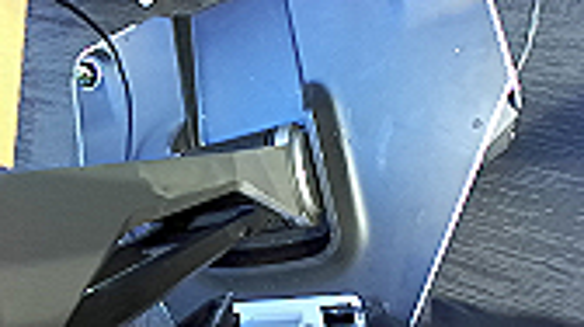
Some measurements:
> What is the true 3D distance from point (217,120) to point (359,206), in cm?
About 25.6 centimetres.
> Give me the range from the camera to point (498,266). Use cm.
About 58.0 centimetres.
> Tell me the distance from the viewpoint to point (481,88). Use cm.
About 34.3 centimetres.
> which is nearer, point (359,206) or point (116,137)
Point (359,206).
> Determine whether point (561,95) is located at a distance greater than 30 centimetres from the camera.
Yes.
